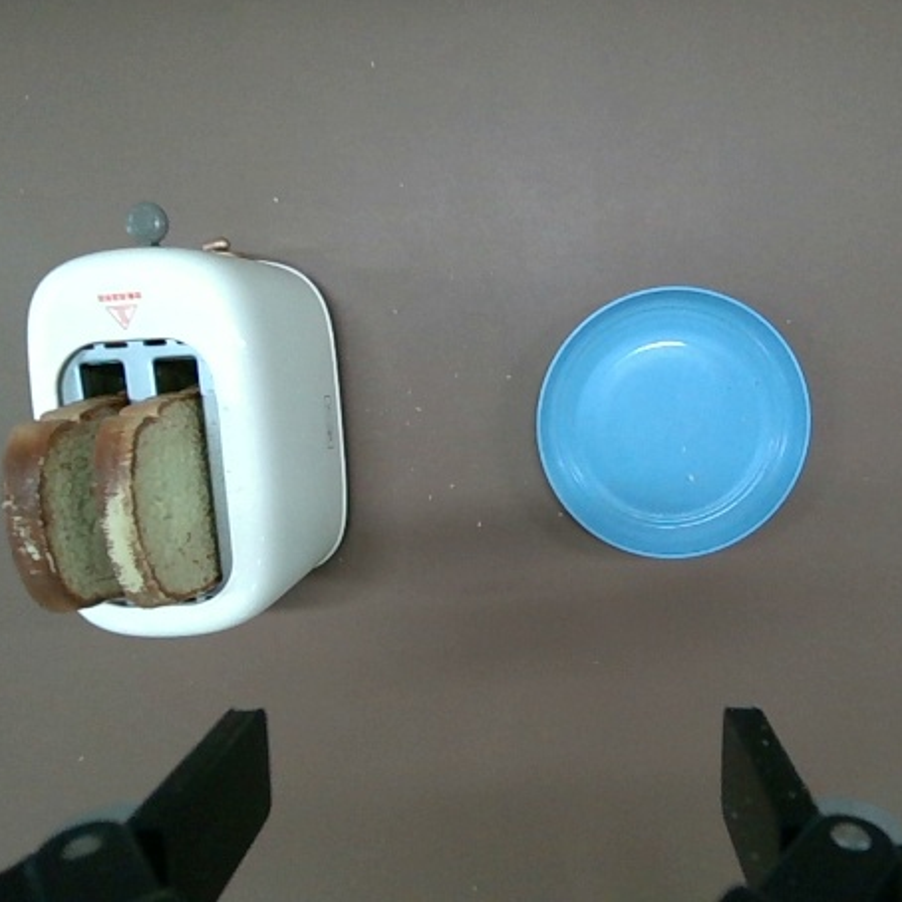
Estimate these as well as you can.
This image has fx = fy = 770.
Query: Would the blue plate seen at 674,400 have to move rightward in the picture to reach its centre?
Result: no
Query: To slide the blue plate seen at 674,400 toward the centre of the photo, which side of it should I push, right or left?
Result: right
